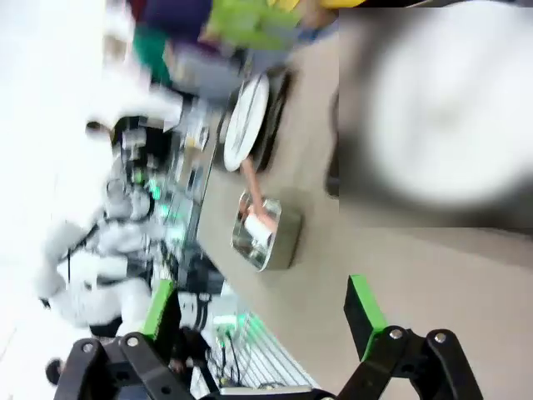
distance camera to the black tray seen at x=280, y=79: 71.3 centimeters
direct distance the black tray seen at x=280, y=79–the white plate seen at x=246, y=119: 17.3 centimeters
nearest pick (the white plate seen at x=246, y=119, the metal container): The metal container
